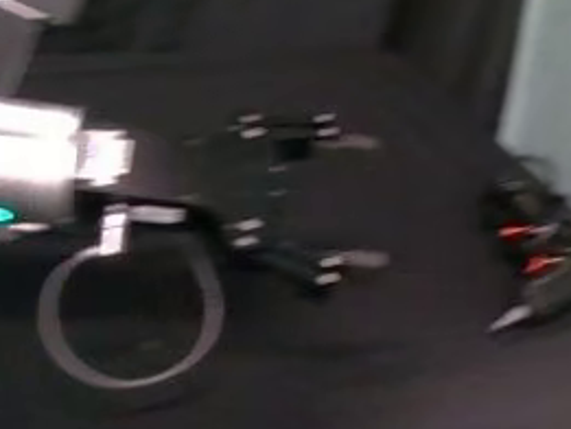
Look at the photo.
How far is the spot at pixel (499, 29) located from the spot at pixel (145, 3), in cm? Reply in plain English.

Measured point to point, the spot at pixel (499, 29) and the spot at pixel (145, 3) are 44.7 cm apart.

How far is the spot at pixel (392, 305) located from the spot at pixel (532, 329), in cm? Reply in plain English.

Measured point to point, the spot at pixel (392, 305) and the spot at pixel (532, 329) are 9.1 cm apart.

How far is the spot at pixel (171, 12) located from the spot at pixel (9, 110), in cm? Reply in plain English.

Measured point to point, the spot at pixel (171, 12) and the spot at pixel (9, 110) are 54.4 cm apart.

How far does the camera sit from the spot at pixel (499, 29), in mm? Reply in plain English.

The range from the camera to the spot at pixel (499, 29) is 1086 mm.

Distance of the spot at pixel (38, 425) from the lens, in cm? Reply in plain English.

In this image, the depth of the spot at pixel (38, 425) is roughly 43.1 cm.

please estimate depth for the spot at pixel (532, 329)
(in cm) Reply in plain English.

Along the camera's viewing axis, the spot at pixel (532, 329) is 53.5 cm out.

